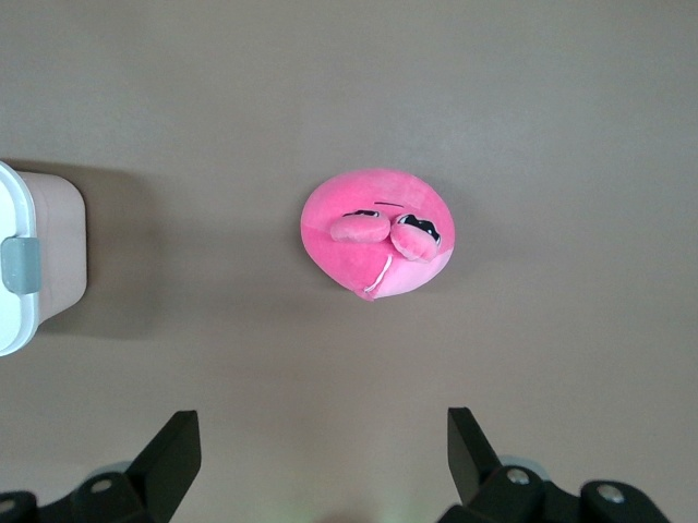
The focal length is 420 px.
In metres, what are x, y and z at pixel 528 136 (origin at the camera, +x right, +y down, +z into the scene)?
(0.238, -0.171, 0.566)

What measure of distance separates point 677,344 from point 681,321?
0.035 meters

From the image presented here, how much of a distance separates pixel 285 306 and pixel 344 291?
9.1cm

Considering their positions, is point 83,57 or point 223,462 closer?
point 83,57

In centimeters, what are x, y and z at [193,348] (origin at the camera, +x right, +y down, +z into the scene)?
(-24.4, 13.1, 64.9)

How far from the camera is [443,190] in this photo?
58.5 centimetres

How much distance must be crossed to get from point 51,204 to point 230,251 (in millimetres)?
227

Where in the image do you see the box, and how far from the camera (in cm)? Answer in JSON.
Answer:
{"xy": [38, 263], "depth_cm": 48.9}

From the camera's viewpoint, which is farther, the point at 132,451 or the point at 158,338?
the point at 132,451

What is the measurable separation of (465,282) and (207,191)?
0.391 meters

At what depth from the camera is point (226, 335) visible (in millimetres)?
642

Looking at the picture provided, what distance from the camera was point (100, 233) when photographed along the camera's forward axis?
62.0cm

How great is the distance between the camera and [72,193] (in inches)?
22.76

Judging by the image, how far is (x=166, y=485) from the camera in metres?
0.125

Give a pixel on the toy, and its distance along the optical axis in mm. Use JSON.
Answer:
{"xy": [378, 231], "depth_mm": 420}

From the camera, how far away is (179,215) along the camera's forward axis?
60.9 centimetres

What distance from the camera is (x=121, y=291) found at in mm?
637

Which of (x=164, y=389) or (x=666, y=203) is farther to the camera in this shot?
(x=164, y=389)

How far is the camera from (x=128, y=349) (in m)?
0.655
